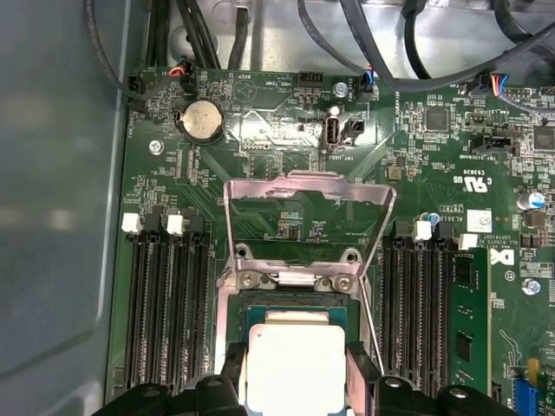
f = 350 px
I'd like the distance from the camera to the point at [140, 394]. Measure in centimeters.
Estimated at 9.7 cm.
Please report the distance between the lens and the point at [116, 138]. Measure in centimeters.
17.2 cm from the camera.
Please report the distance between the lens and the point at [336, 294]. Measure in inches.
I'd say 6.6 in.
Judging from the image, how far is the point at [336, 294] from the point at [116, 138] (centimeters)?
The distance is about 13.4 cm.
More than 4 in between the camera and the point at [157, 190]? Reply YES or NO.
YES
